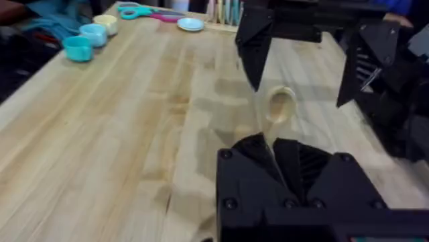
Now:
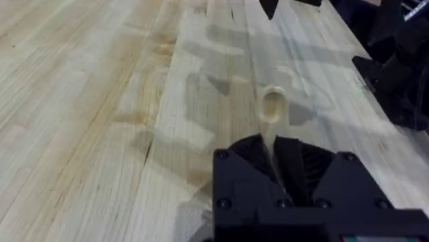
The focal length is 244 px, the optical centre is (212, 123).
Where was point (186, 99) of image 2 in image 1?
[198, 153]
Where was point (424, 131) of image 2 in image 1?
[423, 161]
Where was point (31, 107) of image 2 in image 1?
[81, 173]
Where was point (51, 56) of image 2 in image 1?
[93, 128]
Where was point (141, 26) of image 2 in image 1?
[160, 90]
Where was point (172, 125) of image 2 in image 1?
[187, 178]
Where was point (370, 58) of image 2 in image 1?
[371, 90]
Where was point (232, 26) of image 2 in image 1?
[237, 77]
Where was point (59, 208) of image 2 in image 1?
out of view
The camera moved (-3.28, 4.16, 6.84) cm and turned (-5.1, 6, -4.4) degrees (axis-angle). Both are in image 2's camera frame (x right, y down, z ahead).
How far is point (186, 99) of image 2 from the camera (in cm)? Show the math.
Same point in image 1: (198, 153)
Lens distortion: small
With the camera's turn undone = (198, 153) rotated by (5.1, -6, 4.4) degrees = (171, 129)
Disparity in y = 129 - 99 = 30 px
Pixels from centre = 129 - 123 = 6 px
Depth = (focal length * move down - pixels from centre * move ahead) / disparity = (244 * 4.16 - 6 * 6.84) / 30 = (1015.04 - 41.04) / 30 = 974 / 30 = 32.5 cm
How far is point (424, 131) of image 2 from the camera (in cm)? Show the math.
Same point in image 1: (423, 161)
Lens distortion: small
With the camera's turn undone = (423, 161) rotated by (5.1, -6, 4.4) degrees = (377, 151)
Disparity in x = 377 - 424 = -47 px
Pixels from centre = 377 - 212 = 165 px
Depth = (focal length * move right - pixels from centre * move ahead) / disparity = (244 * (-3.28) - 165 * 6.84) / (-47) = (-800.32 - 1128.6) / (-47) = -1928.92 / (-47) = 41.0 cm
